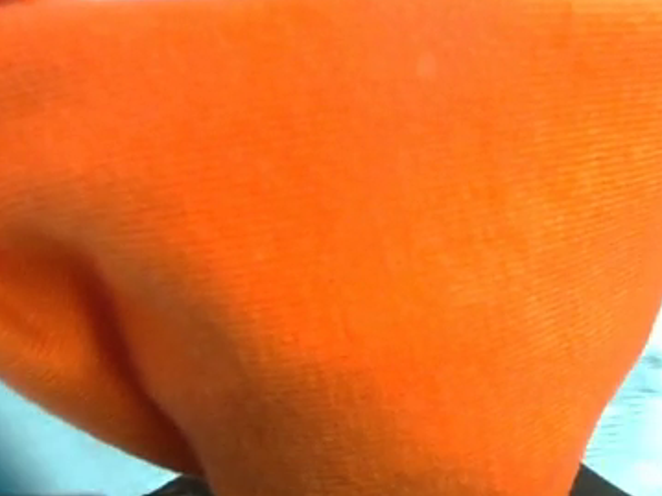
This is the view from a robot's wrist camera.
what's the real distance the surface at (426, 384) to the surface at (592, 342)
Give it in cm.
1.7 cm

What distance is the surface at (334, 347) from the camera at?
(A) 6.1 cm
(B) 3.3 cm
A

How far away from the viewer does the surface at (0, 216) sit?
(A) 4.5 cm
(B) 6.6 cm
B

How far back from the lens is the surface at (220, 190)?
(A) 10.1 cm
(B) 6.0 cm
B

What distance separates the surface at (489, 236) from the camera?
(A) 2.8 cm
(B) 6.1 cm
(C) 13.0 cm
B

